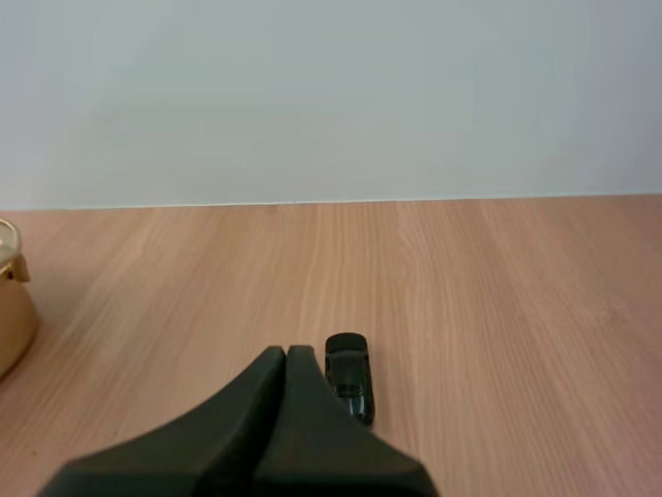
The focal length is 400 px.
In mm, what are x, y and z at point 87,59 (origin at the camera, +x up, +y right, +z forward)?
(172, -219, 352)

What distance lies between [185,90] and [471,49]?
0.252 meters

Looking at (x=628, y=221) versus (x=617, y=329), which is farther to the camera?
(x=628, y=221)

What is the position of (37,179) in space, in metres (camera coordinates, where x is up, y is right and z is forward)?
(0.081, -0.327, 0.438)

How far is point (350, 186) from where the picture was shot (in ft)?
1.366

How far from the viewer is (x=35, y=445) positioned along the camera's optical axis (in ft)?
0.755

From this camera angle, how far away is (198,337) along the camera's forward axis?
11.39 inches

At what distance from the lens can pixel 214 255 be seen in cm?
36.7

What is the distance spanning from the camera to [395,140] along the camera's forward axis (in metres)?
0.381

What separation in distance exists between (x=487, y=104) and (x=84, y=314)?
0.382 meters

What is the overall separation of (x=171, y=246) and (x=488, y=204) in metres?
0.316

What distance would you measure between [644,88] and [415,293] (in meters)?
0.265

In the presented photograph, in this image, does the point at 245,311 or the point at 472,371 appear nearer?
the point at 472,371

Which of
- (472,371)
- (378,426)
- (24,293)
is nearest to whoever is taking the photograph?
(378,426)

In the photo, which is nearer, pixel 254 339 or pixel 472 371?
pixel 472 371

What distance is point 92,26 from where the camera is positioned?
334 mm

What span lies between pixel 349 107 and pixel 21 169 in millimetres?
362

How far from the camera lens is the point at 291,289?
32.4cm

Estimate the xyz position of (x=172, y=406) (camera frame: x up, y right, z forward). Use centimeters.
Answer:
(-9.5, -9.9, 24.5)

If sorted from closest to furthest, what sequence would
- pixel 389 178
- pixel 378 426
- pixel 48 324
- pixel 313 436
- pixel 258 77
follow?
pixel 313 436, pixel 378 426, pixel 48 324, pixel 258 77, pixel 389 178

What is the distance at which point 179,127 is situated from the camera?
0.388 meters

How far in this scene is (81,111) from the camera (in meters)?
0.384

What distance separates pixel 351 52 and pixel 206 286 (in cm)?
23.0
